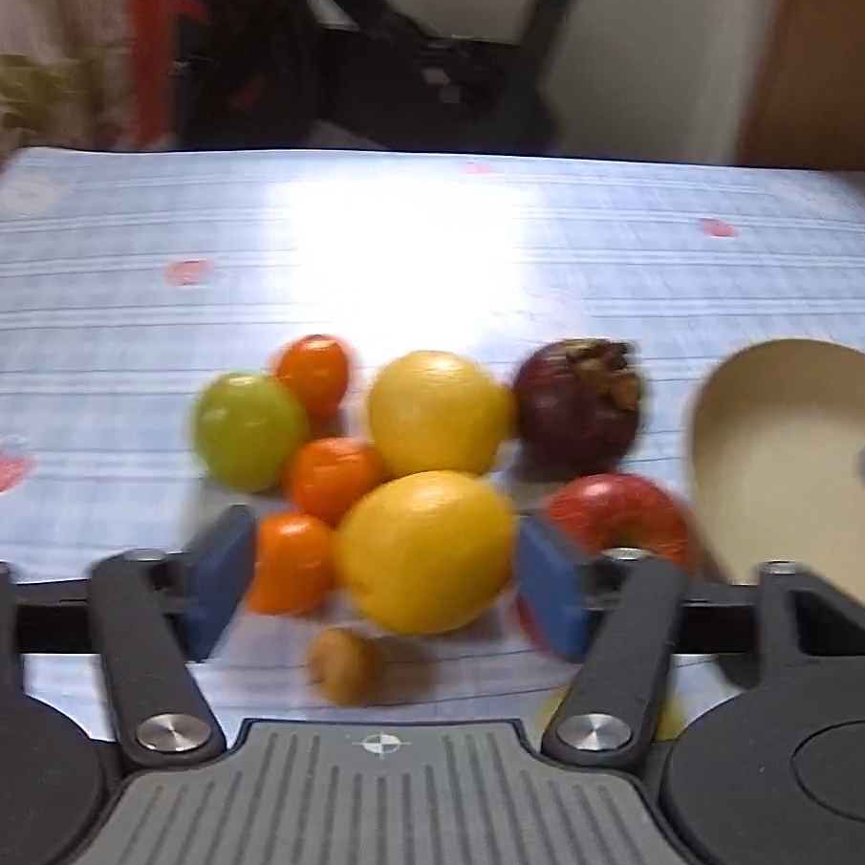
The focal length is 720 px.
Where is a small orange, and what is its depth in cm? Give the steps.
Position in the image: (293, 544)
Edges: (285, 613), (303, 514)
Size in the image = √((303 - 285)² + (613 - 514)²) = 101 px
Physical size ≈ 3.6 cm
Distance = focal length × physical size / size in the image = 720 × 3.6 / 101 = 25.7 cm
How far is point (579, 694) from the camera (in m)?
0.07
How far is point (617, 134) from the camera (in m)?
1.30
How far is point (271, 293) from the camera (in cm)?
39.1
